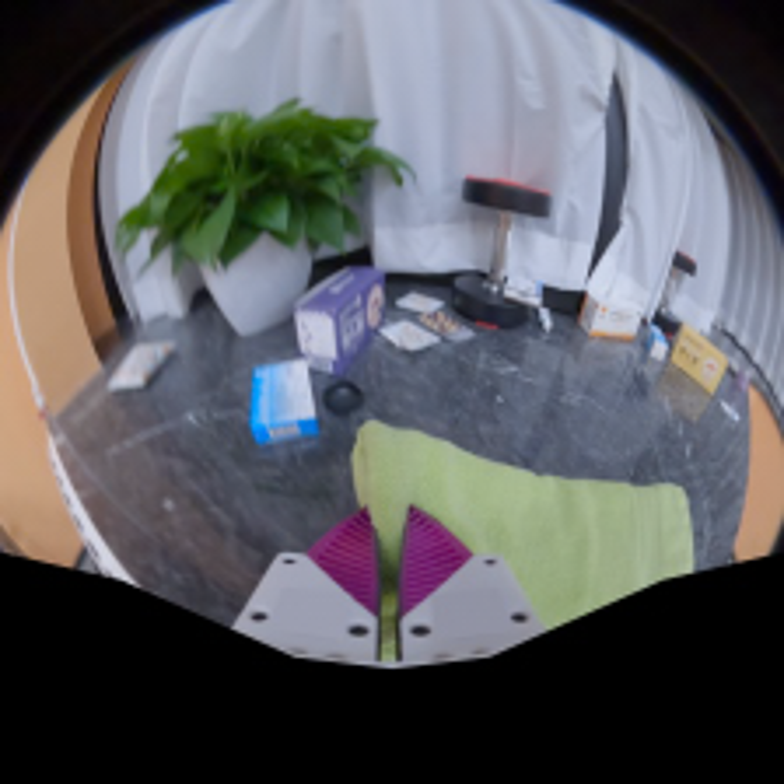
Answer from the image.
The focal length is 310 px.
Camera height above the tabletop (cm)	25.3
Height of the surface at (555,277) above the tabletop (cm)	8.7
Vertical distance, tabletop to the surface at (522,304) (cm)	5.3
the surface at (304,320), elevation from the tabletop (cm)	7.7
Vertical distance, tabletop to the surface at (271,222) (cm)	20.3
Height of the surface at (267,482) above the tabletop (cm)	0.0
